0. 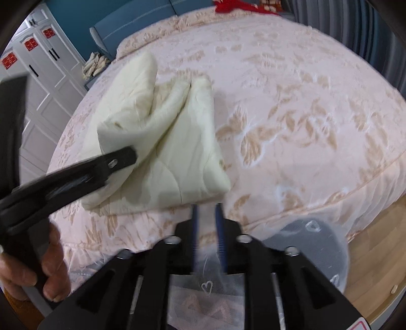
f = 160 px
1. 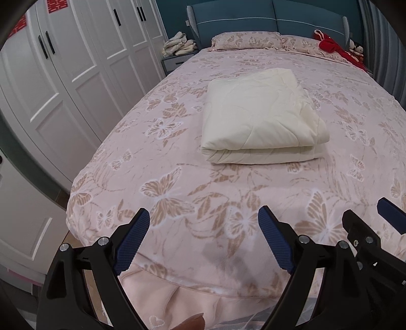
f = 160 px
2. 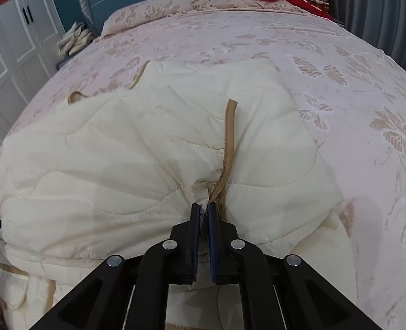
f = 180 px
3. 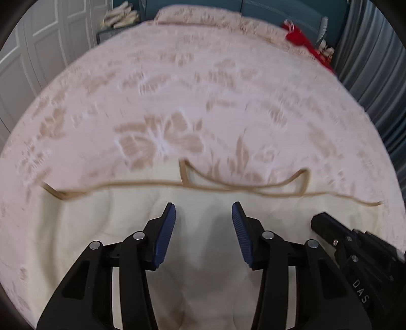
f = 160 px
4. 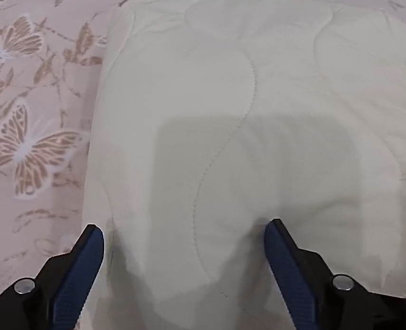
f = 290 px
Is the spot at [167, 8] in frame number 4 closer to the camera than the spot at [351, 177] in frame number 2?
No
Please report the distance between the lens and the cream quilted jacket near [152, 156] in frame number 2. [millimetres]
125 mm
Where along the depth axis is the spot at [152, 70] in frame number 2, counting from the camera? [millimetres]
238 mm
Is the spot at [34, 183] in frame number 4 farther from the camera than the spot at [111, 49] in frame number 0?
No
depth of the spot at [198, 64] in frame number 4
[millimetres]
144 mm
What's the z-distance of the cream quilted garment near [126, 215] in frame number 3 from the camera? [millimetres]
159 mm
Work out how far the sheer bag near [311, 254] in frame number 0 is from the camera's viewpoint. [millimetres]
142 mm
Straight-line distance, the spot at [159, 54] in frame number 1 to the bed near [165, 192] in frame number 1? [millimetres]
1937 mm
